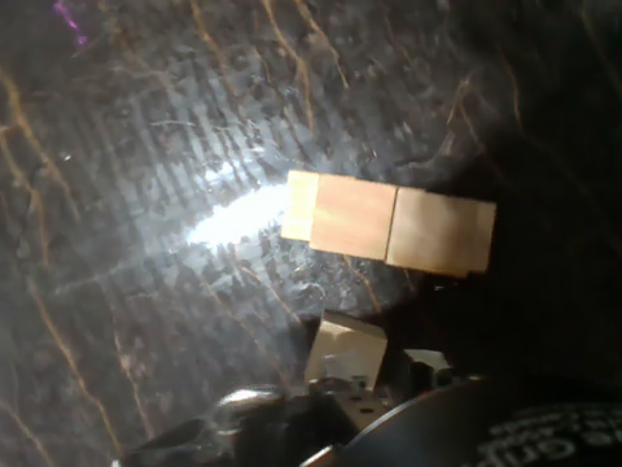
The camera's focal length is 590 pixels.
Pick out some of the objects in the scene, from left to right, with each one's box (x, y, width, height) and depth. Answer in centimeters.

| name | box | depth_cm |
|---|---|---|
| wooden block | [281, 170, 39, 71] | 25.5 |
| wooden block | [305, 311, 82, 78] | 25.1 |
| wooden block | [310, 175, 88, 86] | 22.5 |
| wooden block | [386, 188, 109, 90] | 22.9 |

